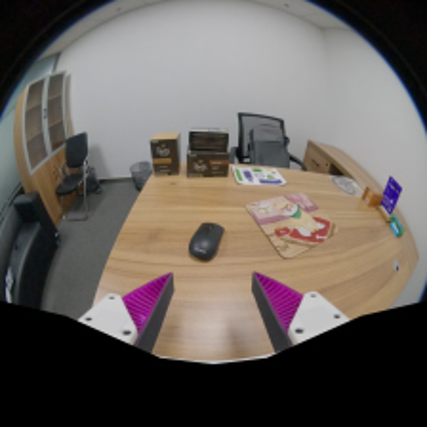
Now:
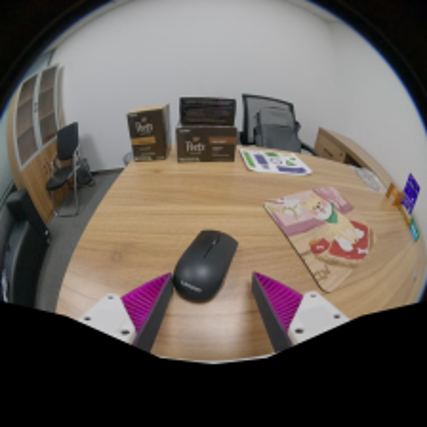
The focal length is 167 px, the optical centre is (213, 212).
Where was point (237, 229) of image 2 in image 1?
[227, 220]
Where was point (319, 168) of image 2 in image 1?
[294, 179]
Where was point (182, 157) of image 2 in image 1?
[190, 173]
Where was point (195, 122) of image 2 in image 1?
[200, 149]
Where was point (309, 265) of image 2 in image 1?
[273, 242]
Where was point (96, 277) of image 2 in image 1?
[138, 249]
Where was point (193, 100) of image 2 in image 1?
[199, 133]
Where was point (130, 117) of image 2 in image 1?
[152, 143]
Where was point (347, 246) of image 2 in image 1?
[306, 233]
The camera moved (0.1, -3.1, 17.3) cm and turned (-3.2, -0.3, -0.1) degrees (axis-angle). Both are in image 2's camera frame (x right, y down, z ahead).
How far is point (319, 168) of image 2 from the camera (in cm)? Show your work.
In image 1: (294, 179)
Lens distortion: too large to triangulate
Depth ≈ 44.7 cm
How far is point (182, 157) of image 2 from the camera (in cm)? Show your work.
In image 1: (190, 173)
Lens distortion: small
With the camera's turn undone = (190, 173) rotated by (3.2, 0.3, 0.1) degrees = (191, 163)
Parallax in x = 191 - 182 = 9 px, too small to triangulate
Depth ≈ 40.1 cm
